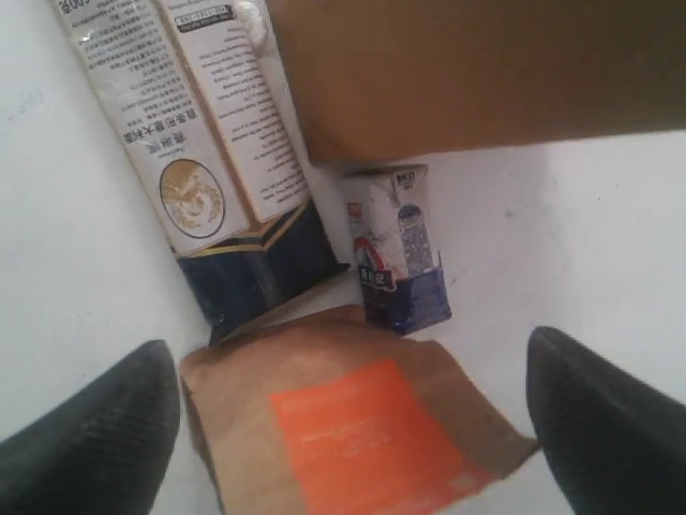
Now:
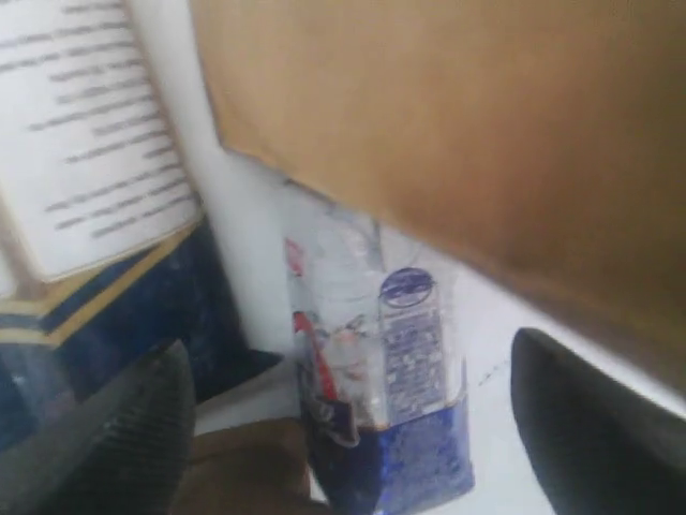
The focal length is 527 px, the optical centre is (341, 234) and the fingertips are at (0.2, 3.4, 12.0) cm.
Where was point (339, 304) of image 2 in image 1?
[381, 224]
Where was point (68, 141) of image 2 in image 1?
[267, 162]
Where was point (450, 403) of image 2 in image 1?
[435, 269]
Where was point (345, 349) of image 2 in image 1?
[386, 244]
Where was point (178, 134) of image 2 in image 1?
[297, 159]
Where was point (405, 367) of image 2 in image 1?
[413, 250]
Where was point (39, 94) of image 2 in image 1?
[257, 144]
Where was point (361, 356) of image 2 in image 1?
[393, 246]
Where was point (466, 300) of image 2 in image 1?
[437, 223]
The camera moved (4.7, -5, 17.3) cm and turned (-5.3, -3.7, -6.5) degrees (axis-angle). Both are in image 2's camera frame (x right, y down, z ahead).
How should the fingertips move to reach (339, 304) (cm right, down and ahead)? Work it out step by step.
Same point in image 1: (381, 224)
Lens distortion: small
Without the rotation = (381, 224) rotated by (5.3, 3.7, 6.5) degrees = (419, 181)
Parallax in y = 181 - 304 = -123 px
Pixels from centre = 181 - 234 = -53 px
Depth = (focal length × move down - pixels from centre × move ahead) / parallax = (527 × (-5) - (-53) × 17.3) / (-123) = (-2635 - (-916.9)) / (-123) = -1718.1 / (-123) = 14.0 cm
Right of the camera = (x - centre x) × depth / focal length = (339 - 341) × 14.0 / 527 = -0.1 cm
Down from the camera = (y - centre y) × depth / focal length = (304 - 234) × 14.0 / 527 = 1.9 cm
From the fingertips = (right, down, depth) - fingertips = (-0.1, 1.9, 14.0) - (0.2, 3.4, 12.0) = (-0.3, -1.5, 2.0) cm
Is that point where the fingertips would close? no
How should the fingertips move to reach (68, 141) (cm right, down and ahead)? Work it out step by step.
Same point in image 1: (267, 162)
Lens distortion: small
Without the rotation = (267, 162) rotated by (5.3, 3.7, 6.5) degrees = (312, 106)
Parallax in x = 312 - 68 = 244 px
Pixels from centre = 312 - 341 = -29 px
Depth = (focal length × move right - pixels from centre × move ahead) / parallax = (527 × 4.7 - (-29) × 17.3) / 244 = (2476.9 - (-501.7)) / 244 = 2978.6 / 244 = 12.2 cm
Right of the camera = (x - centre x) × depth / focal length = (68 - 341) × 12.2 / 527 = -6.3 cm
Down from the camera = (y - centre y) × depth / focal length = (141 - 234) × 12.2 / 527 = -2.2 cm
From the fingertips = (right, down, depth) - fingertips = (-6.3, -2.2, 12.2) - (0.2, 3.4, 12.0) = (-6.5, -5.6, 0.2) cm
Is that point where the fingertips would close? no
